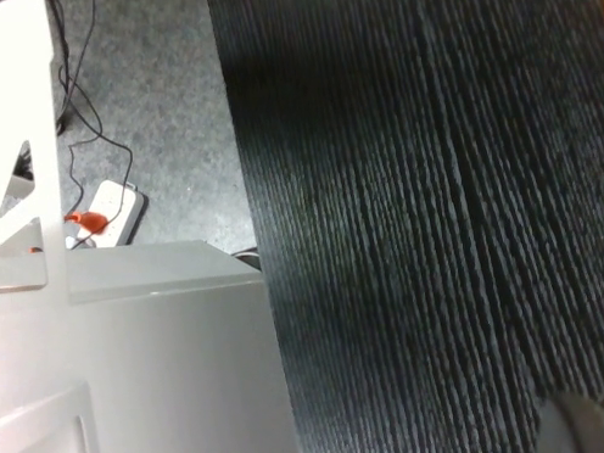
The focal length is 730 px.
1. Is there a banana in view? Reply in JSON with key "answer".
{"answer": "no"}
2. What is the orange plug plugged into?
a white power strip
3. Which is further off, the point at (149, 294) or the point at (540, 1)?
the point at (149, 294)
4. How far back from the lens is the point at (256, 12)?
48.5 cm
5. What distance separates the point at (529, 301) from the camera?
40.1 cm
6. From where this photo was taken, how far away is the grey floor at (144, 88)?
131.4 cm
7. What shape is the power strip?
rectangular
